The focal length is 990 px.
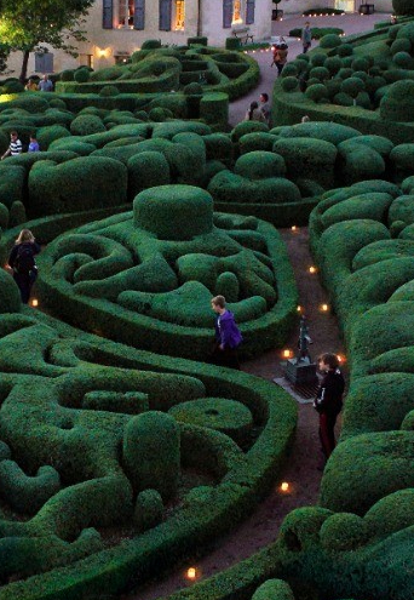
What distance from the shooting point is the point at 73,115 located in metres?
29.1

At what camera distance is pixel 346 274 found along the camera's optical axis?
1819 centimetres

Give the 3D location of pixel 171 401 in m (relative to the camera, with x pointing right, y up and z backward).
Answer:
(-0.52, -1.46, -14.59)

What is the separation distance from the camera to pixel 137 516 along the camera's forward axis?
1197 cm

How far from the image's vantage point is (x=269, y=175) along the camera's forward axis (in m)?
24.4

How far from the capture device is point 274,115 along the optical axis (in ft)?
107

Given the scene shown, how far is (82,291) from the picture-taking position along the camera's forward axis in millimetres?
17992

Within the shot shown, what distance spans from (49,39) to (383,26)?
13.9 meters

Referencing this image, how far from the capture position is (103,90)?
33.1 m

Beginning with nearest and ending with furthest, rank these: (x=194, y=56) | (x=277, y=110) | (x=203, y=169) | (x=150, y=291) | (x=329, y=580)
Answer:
(x=329, y=580), (x=150, y=291), (x=203, y=169), (x=277, y=110), (x=194, y=56)

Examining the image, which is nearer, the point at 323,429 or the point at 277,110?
the point at 323,429

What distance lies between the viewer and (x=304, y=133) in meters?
25.9

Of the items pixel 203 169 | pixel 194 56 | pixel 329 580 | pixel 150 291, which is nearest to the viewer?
pixel 329 580

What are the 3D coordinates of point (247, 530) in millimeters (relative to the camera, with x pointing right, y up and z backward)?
(502, -2825, -12581)

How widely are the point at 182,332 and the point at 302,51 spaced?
32.5m

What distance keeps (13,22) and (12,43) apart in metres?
1.97

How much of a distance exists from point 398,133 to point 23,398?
17.7 m

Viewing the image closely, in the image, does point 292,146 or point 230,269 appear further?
point 292,146

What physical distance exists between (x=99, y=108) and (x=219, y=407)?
60.0ft

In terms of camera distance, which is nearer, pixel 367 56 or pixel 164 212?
pixel 164 212

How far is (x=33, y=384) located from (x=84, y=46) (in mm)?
34972

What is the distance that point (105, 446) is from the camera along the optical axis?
12.6 metres

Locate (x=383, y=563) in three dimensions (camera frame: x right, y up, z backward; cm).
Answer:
(175, -259, -1013)
